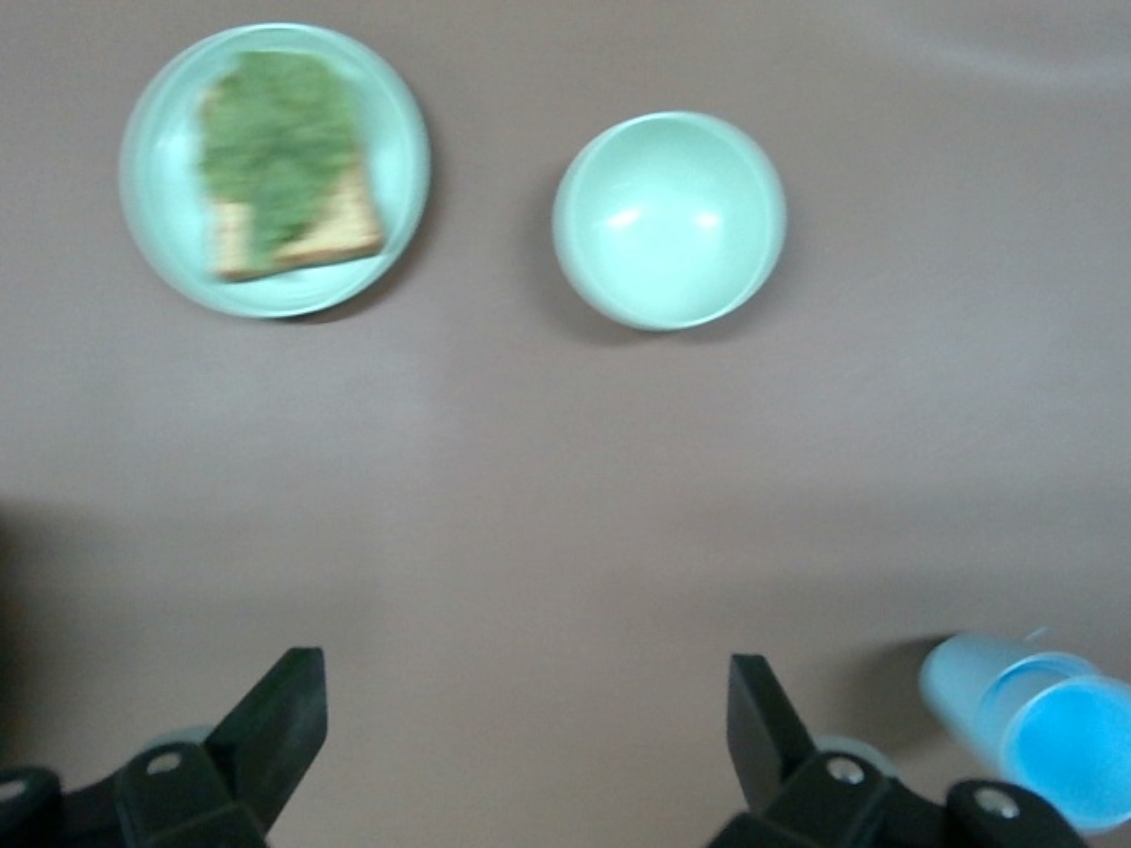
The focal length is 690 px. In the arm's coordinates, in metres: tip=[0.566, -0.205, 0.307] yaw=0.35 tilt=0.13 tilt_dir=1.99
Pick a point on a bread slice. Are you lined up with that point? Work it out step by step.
Bread slice: pixel (347, 230)
Spot straight below the gripper: (562, 540)
Offset right in the image ≈ -0.140 m
Offset up in the image ≈ 0.213 m
Image right, in the arm's axes = (cos(yaw), sin(yaw)) = (cos(0.35), sin(0.35)) = (0.939, 0.343)
Image up, in the arm's axes = (-sin(yaw), cos(yaw)) = (-0.343, 0.939)
Move = offset right × image right + offset up × image up = -0.140 × (0.939, 0.343) + 0.213 × (-0.343, 0.939) = (-0.205, 0.152) m
Target = tip + move = (0.566, -0.205) + (-0.205, 0.152) = (0.361, -0.053) m
Distance to move = √((-0.205)² + 0.152²) = 0.255 m
Lined up (within 0.02 m)? 0.255 ≥ 0.02, so no
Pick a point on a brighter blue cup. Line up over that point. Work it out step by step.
Brighter blue cup: pixel (1038, 714)
Spot straight below the gripper: (562, 540)
Offset right in the image ≈ 0.283 m
Offset up in the image ≈ -0.102 m
Image right, in the arm's axes = (cos(yaw), sin(yaw)) = (cos(0.35), sin(0.35)) = (0.939, 0.343)
Image up, in the arm's axes = (-sin(yaw), cos(yaw)) = (-0.343, 0.939)
Move = offset right × image right + offset up × image up = 0.283 × (0.939, 0.343) + (-0.102) × (-0.343, 0.939) = (0.301, 0.001) m
Target = tip + move = (0.566, -0.205) + (0.301, 0.001) = (0.867, -0.204) m
Distance to move = √(0.301² + 0.001²) = 0.301 m
Lined up before moving (within 0.02 m)? 0.301 ≥ 0.02, so no
